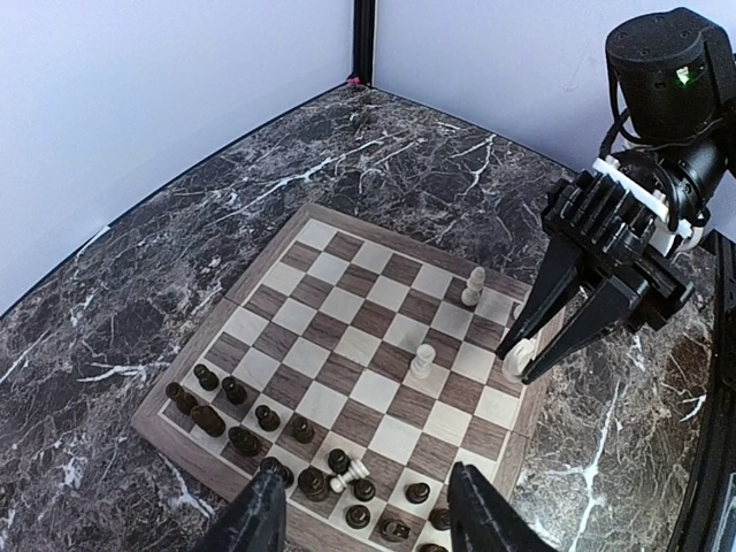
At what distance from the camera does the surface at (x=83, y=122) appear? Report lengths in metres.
Close to 0.370 m.
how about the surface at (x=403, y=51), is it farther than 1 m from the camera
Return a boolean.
False
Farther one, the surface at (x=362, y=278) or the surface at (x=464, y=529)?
Looks like the surface at (x=362, y=278).
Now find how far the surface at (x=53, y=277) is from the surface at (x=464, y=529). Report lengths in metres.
I get 0.517 m.
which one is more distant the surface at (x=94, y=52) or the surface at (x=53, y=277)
I think the surface at (x=53, y=277).
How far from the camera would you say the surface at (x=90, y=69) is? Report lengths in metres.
Its depth is about 0.341 m.
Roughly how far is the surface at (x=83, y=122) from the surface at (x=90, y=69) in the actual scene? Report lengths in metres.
Around 0.065 m.
